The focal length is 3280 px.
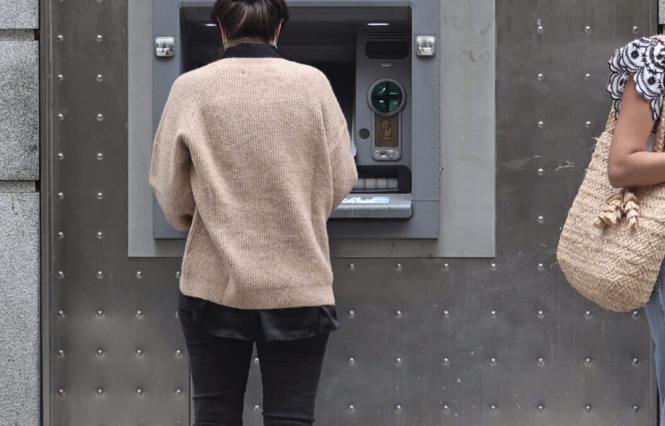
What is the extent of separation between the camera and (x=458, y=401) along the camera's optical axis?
34.4 feet

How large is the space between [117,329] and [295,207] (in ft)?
5.01

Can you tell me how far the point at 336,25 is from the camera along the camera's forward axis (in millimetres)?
10372

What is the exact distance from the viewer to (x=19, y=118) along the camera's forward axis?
10370mm

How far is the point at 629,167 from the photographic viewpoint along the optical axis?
8623mm

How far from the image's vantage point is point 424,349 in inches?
413

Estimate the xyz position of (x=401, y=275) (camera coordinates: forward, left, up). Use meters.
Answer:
(10.50, -0.22, -0.20)

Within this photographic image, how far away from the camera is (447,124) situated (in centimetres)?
1041

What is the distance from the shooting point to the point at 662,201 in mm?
8607

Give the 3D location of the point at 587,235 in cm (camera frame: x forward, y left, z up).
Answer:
(892, -69, -6)

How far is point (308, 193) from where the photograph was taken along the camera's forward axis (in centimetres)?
926

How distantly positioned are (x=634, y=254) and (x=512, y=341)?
1.87 metres

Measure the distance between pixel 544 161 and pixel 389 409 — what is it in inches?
36.8

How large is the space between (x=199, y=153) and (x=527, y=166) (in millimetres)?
1661

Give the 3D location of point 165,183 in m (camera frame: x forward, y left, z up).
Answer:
(9.32, 0.47, 0.08)

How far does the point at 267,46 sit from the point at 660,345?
1.42m

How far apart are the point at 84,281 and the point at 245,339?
1376 millimetres

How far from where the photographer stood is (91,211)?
10532 millimetres
